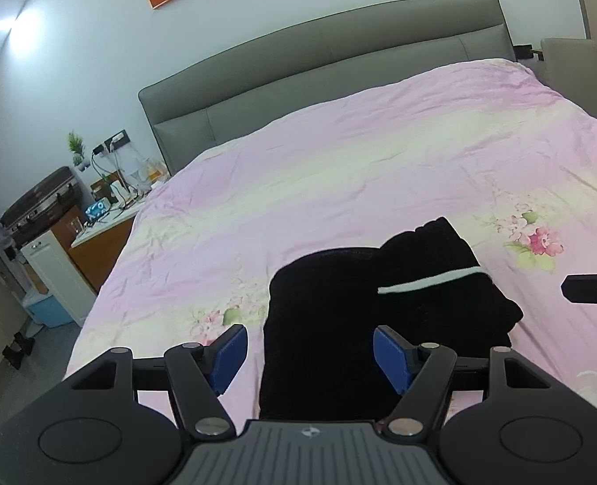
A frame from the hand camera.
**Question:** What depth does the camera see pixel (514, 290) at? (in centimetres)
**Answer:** 35.9 centimetres.

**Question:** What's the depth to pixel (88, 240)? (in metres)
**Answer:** About 1.471 metres from the camera.

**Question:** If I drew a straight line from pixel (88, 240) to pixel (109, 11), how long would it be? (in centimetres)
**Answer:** I'd say 127.6 centimetres.

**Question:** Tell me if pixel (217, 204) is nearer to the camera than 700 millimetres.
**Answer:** no

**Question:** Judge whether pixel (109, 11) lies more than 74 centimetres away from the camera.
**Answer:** yes

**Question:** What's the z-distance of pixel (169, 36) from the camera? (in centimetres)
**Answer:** Depth: 131.3 centimetres.

